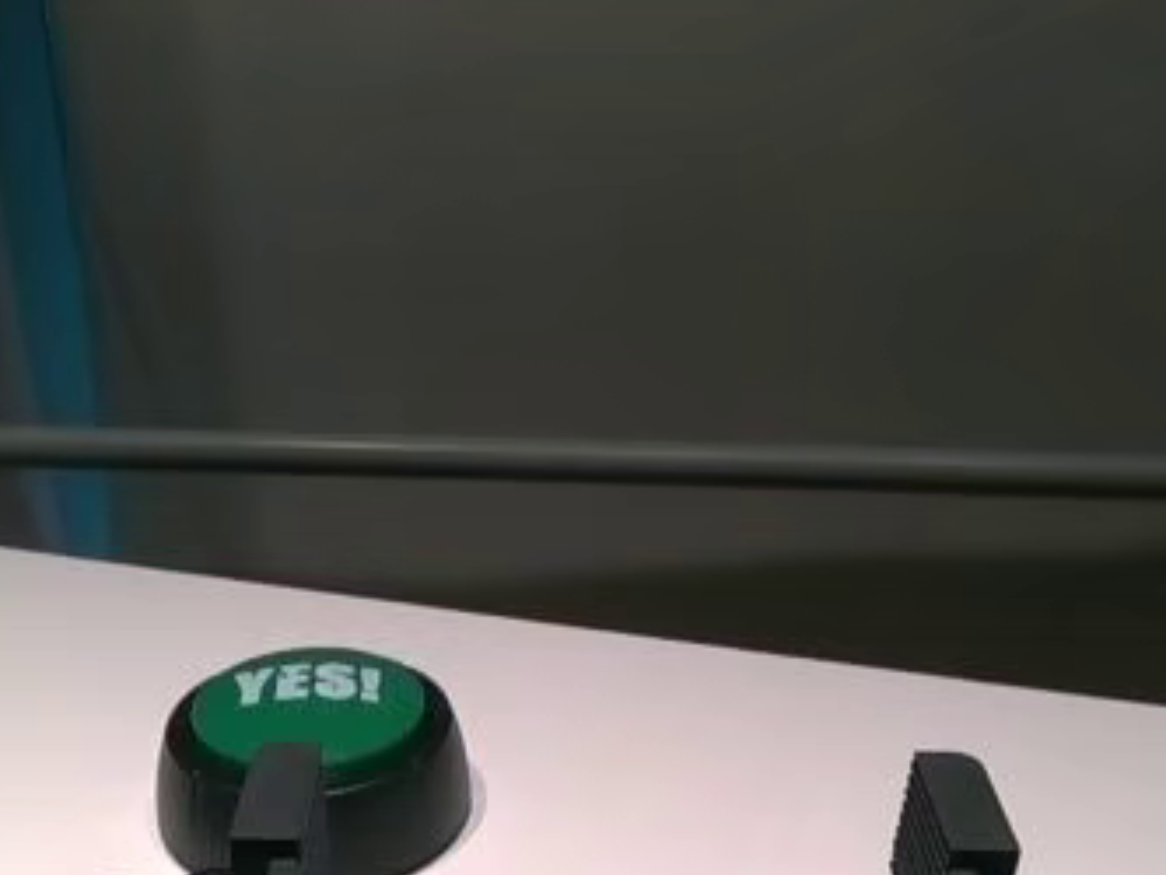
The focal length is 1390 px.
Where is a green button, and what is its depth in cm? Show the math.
Location: (355, 705)
Opposite edges: (194, 710), (421, 710)
Span in pixels = 421 − 194 = 227 px
True span ≈ 6.2 cm
Distance = focal length × true span / span in pixels = 1390 × 6.2 / 227 = 38.0 cm
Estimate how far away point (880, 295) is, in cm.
76.7
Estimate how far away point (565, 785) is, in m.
0.421
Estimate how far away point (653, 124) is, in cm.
74.8
